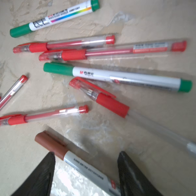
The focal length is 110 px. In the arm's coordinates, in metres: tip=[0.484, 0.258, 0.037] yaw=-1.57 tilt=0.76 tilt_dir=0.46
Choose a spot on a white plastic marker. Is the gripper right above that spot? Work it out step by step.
White plastic marker: pixel (84, 167)
Spot straight below the gripper: (91, 154)
Offset right in the picture ≈ -0.006 m
Offset up in the picture ≈ -0.009 m
Picture right, in the arm's axes = (cos(yaw), sin(yaw)) = (cos(-1.57), sin(-1.57)) = (0.001, -1.000)
Picture up, in the arm's axes = (-sin(yaw), cos(yaw)) = (1.000, 0.001)
Move = offset right × picture right + offset up × picture up = -0.006 × (0.001, -1.000) + (-0.009) × (1.000, 0.001) = (-0.009, 0.006) m
Goal = tip + move = (0.484, 0.258) + (-0.009, 0.006) = (0.475, 0.264) m
Length of the move = √((-0.009)² + 0.006²) = 0.011 m
Lined up (within 0.02 m)? 0.011 < 0.02, so yes
